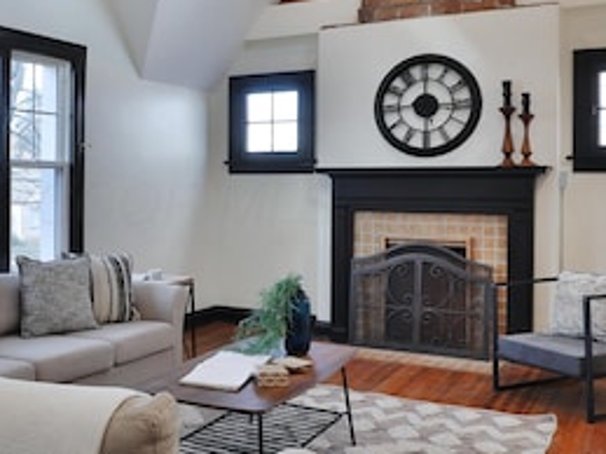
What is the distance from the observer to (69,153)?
18.0 feet

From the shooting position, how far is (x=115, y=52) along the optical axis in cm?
587

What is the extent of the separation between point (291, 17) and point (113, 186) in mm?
2146

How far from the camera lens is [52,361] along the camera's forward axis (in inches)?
145

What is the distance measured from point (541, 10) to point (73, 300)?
12.7 feet

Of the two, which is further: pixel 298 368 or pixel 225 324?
pixel 225 324

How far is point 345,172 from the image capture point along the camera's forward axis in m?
6.44

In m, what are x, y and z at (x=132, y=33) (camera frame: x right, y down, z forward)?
(-1.32, -1.49, 5.89)

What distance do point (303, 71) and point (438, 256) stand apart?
1.99 meters

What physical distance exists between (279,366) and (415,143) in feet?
10.3

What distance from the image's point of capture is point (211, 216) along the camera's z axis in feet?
23.6

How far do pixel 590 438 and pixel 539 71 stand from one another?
107 inches

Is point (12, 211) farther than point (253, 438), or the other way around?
point (12, 211)

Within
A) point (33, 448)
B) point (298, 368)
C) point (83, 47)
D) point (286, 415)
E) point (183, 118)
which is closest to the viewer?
point (33, 448)

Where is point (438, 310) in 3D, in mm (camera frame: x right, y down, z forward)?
(986, 619, 6163)

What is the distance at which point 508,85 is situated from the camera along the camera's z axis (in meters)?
5.92

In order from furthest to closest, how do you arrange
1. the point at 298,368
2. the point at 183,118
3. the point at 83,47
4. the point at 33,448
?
the point at 183,118 > the point at 83,47 > the point at 298,368 > the point at 33,448

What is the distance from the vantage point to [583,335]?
4.81m

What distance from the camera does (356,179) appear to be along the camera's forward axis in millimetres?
6428

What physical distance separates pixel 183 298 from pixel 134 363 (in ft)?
2.14

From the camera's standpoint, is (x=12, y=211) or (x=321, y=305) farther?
(x=321, y=305)

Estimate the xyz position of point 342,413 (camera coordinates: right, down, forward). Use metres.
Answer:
(0.20, 1.01, 4.40)

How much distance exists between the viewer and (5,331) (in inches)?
161
